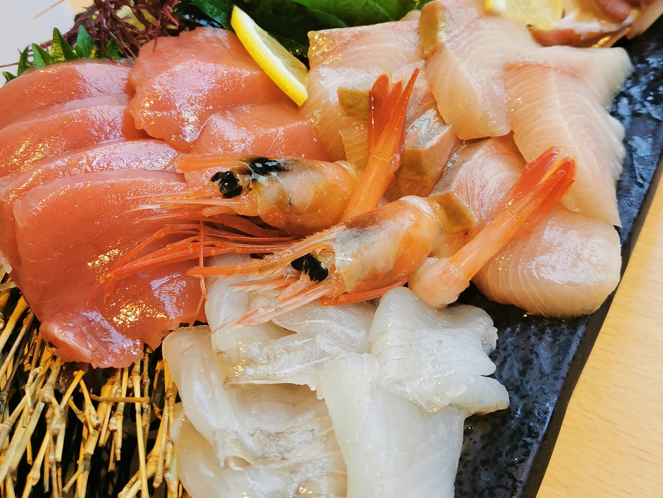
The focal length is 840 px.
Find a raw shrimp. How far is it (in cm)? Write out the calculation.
Location: (396, 249)
Edge pixels: (190, 271), (566, 190)
Span in pixels = sqrt((566 - 190)^2 + (271 - 190)^2) = 385 px
Actual span: about 11.8 cm
Depth = focal length * actual span / span in pixels = 840 * 11.8 / 385 = 25.7 cm
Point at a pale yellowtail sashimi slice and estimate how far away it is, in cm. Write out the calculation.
Location: (567, 130)
Edge pixels: (520, 63), (619, 223)
Span in pixels = sqrt((619 - 520)^2 + (223 - 63)^2) = 188 px
Actual span: about 6.5 cm
Depth = focal length * actual span / span in pixels = 840 * 6.5 / 188 = 29.0 cm
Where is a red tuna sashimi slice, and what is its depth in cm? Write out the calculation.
Location: (84, 258)
Edge pixels: (70, 176), (128, 362)
Span in pixels = sqrt((128 - 70)^2 + (362 - 176)^2) = 195 px
Actual span: about 6.2 cm
Depth = focal length * actual span / span in pixels = 840 * 6.2 / 195 = 26.7 cm
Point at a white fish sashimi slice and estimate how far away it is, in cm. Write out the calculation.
Location: (282, 338)
Edge pixels: (213, 337), (367, 340)
Span in pixels = sqrt((367 - 213)^2 + (340 - 337)^2) = 154 px
Actual span: about 4.5 cm
Depth = focal length * actual span / span in pixels = 840 * 4.5 / 154 = 24.5 cm
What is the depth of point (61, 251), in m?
0.268
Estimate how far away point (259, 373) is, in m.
0.240
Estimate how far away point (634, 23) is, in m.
0.338
